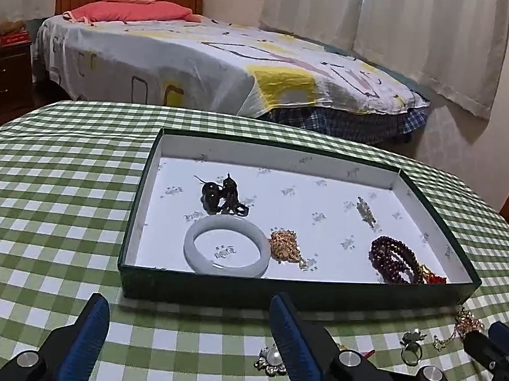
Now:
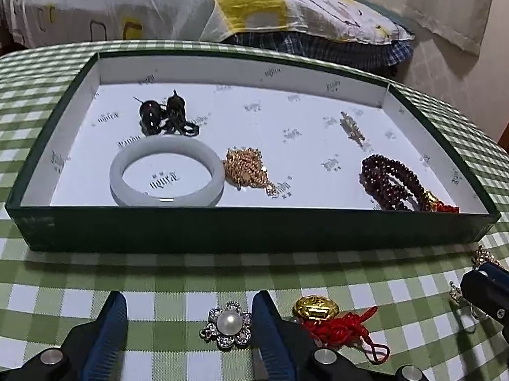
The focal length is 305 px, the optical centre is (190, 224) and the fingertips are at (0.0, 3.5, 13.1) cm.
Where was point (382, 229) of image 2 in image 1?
[383, 296]
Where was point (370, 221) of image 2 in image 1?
[374, 290]
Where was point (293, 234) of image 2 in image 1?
[317, 299]
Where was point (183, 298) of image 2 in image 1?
[242, 340]
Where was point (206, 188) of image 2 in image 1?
[257, 262]
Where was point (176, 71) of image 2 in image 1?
[226, 152]
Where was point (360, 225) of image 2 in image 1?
[366, 293]
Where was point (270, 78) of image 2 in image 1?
[303, 165]
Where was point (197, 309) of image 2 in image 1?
[252, 347]
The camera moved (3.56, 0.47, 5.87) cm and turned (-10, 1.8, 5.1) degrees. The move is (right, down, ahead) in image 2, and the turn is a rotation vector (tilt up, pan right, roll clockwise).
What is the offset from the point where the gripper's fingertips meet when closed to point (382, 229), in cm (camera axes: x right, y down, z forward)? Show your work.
Same point in image 1: (383, 296)
Lens distortion: too large to triangulate
Depth ≈ 14.4 cm
Right of the camera ≈ 10.6 cm
Down from the camera ≈ 0.3 cm
From the fingertips = (right, down, depth) - fingertips = (10.6, 0.3, 14.4) - (0.0, 3.5, 13.1) = (10.6, -3.2, 1.3) cm
Is that point where the fingertips would close? no
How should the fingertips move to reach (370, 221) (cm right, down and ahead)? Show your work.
Same point in image 1: (374, 290)
Lens distortion: too large to triangulate
Depth ≈ 13.7 cm
Right of the camera ≈ 9.3 cm
Down from the camera ≈ -0.1 cm
From the fingertips = (right, down, depth) - fingertips = (9.3, -0.1, 13.7) - (0.0, 3.5, 13.1) = (9.3, -3.6, 0.6) cm
Is that point where the fingertips would close? no
